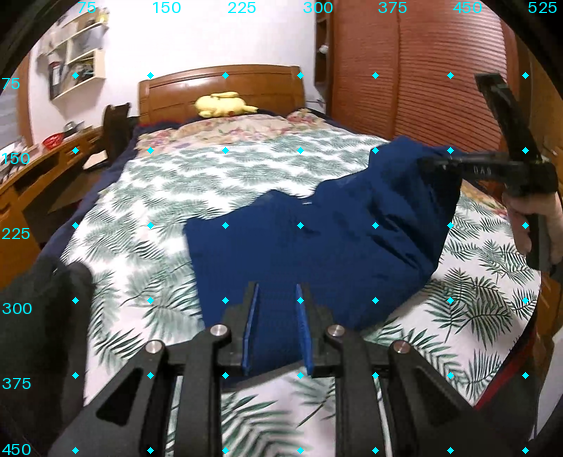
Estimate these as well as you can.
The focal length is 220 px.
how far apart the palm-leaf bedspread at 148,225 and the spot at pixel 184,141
about 90.5 centimeters
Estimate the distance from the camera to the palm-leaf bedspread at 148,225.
about 41.5 centimeters
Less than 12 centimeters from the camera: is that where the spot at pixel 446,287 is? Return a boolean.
false
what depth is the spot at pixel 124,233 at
about 39.9 centimeters
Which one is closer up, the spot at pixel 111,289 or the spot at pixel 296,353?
the spot at pixel 296,353
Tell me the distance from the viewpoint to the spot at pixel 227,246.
about 33.3 centimeters
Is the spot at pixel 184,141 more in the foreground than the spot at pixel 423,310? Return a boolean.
false
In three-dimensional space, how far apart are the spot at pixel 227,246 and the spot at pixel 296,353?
about 19.6 centimeters
